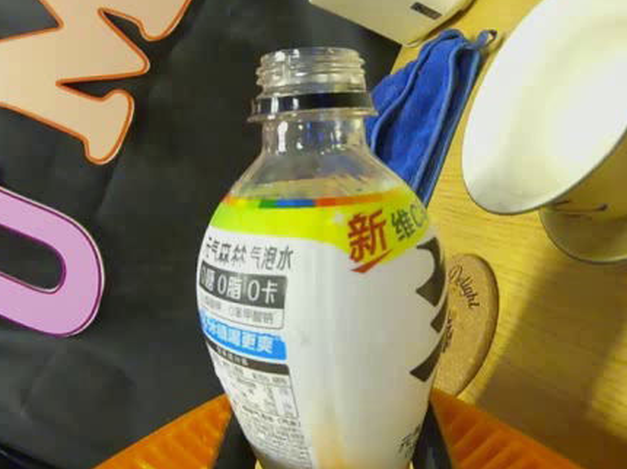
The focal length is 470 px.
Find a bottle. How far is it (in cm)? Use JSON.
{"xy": [318, 251], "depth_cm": 8.4}
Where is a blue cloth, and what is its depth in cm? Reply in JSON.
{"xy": [423, 93], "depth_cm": 32.8}
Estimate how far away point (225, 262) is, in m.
0.091
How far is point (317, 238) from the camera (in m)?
0.085
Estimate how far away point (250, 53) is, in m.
0.674
